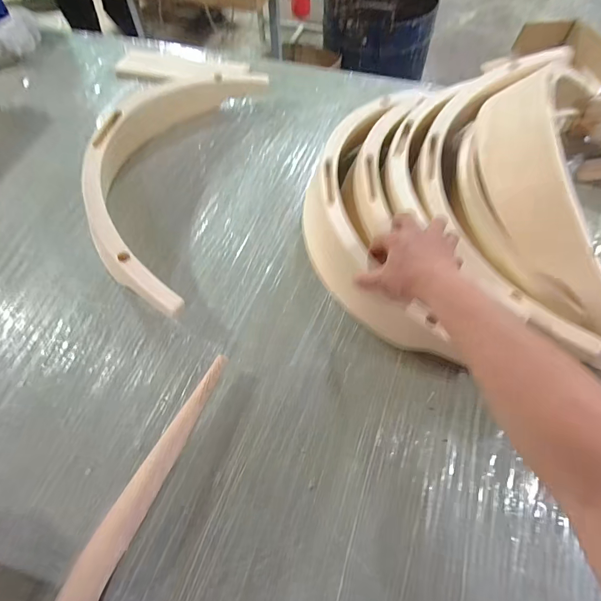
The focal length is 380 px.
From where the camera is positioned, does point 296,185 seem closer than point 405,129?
No

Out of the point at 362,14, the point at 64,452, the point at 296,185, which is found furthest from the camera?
the point at 362,14

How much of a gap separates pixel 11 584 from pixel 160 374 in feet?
0.78

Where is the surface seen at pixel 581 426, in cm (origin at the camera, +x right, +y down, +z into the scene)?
(17.6, 7.8, 23.2)

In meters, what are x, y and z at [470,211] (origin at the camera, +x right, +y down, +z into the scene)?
(0.235, -0.124, 0.521)

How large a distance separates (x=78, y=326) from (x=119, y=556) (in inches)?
11.36

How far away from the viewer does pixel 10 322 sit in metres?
0.53

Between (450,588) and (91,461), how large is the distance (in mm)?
402

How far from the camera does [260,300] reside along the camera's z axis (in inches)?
21.41

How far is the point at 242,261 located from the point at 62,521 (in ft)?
1.24

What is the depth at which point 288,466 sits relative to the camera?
42.7 cm

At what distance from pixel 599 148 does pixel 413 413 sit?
0.59 m

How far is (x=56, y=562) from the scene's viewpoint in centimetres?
38.8

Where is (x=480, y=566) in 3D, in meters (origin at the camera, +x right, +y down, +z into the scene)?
(0.181, 0.267, 0.376)

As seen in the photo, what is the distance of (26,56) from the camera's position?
0.89 m

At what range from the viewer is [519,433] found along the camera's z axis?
266 mm

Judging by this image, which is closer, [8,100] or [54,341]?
[54,341]

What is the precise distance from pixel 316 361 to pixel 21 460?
0.35m

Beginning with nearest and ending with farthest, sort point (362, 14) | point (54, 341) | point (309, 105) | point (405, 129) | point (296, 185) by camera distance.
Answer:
point (54, 341)
point (405, 129)
point (296, 185)
point (309, 105)
point (362, 14)

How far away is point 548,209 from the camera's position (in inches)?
17.35

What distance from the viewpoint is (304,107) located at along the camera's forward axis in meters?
0.77

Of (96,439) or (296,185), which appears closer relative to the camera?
(96,439)

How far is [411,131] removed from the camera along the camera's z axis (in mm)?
579
